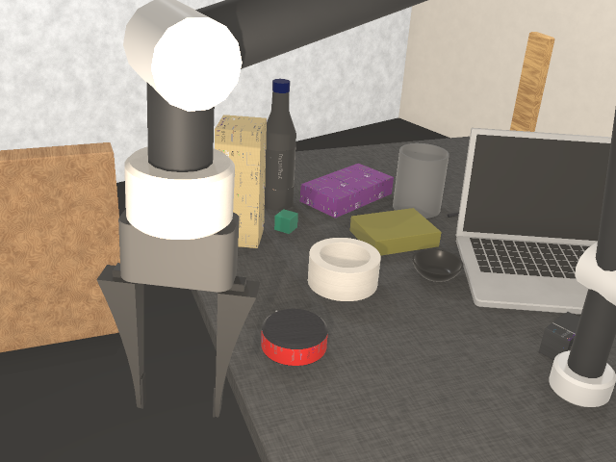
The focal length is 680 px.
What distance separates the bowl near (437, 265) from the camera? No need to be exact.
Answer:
43 in
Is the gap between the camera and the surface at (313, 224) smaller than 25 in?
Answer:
no
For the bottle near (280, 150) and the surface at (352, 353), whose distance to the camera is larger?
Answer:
the bottle near (280, 150)
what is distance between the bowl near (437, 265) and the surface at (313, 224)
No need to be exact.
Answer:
9 in
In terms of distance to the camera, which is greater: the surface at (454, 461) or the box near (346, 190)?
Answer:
the box near (346, 190)
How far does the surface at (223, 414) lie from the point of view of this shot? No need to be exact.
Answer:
83 in
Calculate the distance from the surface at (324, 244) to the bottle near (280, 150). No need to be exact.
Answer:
9 in
